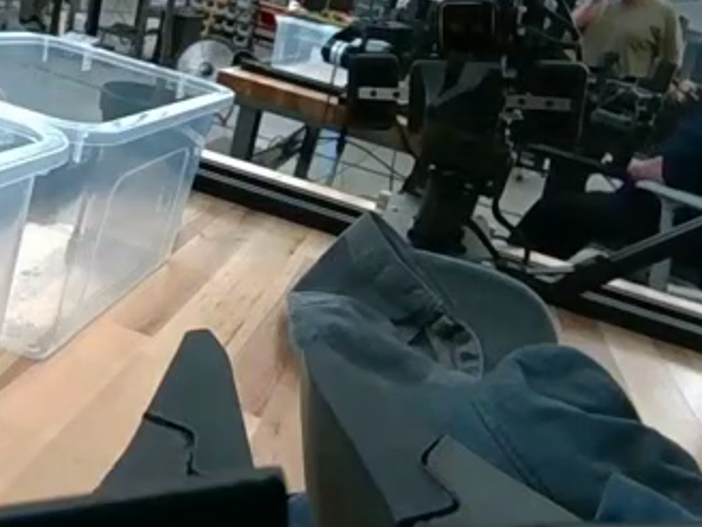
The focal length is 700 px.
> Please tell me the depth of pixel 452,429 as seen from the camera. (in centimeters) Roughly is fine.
It's roughly 40cm from the lens.
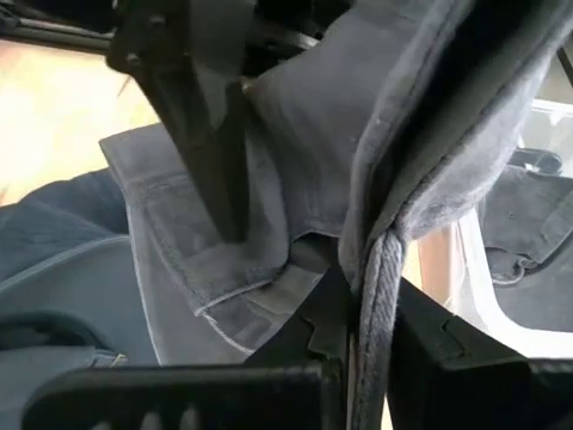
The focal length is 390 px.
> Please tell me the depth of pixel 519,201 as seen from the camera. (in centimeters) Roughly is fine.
It's roughly 42cm from the lens.
